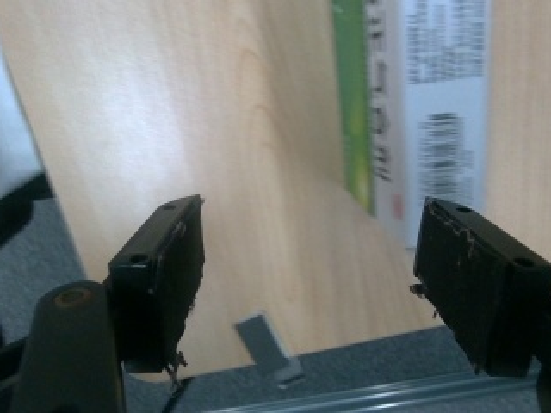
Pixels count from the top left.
Given the spot at pixel (548, 59) and the spot at pixel (510, 334), return the one farther from the camera.
spot at pixel (548, 59)
What distance is the spot at pixel (100, 162) from the camera at? (in millimetres)
214
Please estimate how far the spot at pixel (510, 334) lies from the spot at pixel (102, 240). (in millimetres)
218
Guess how far the spot at pixel (259, 164) is from the lens. (in millimetres)
220
Report the depth value at the spot at pixel (102, 240). (in millimetres)
228
how far is the spot at pixel (133, 98) from the spot at pixel (100, 162) in real life
(in millimetres)
42
In this photo, does the spot at pixel (548, 28) lie less than 100 millimetres from the point the shot was taken from? (Y/N)
N
Depth to the spot at pixel (133, 98), please. (in millimetres)
205
